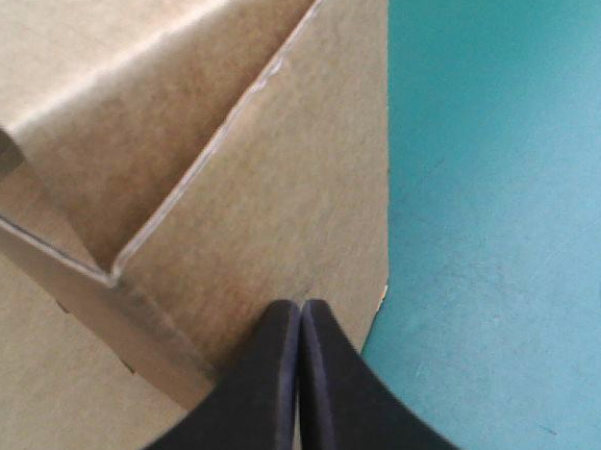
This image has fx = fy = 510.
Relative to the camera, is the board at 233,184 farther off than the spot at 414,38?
No.
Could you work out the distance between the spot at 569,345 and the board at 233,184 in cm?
Approx. 20.1 centimetres.
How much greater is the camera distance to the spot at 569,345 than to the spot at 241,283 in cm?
Approx. 12.7 centimetres.
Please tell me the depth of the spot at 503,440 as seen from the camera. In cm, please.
Approx. 22.1 centimetres.
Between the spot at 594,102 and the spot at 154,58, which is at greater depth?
The spot at 594,102.
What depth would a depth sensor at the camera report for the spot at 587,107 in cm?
Approx. 27.7 centimetres.
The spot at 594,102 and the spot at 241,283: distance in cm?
Approx. 25.5 centimetres.
